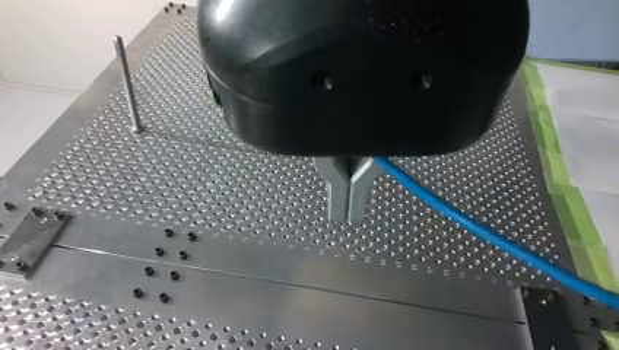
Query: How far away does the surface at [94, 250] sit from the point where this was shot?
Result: Depth: 542mm.
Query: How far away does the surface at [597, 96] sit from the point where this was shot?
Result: Depth: 924mm.
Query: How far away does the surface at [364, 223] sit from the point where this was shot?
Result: Depth: 611mm.
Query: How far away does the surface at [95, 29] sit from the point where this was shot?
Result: Depth: 1643mm.
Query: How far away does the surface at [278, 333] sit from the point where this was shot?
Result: Depth: 486mm.
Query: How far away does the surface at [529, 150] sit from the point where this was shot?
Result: Depth: 763mm.
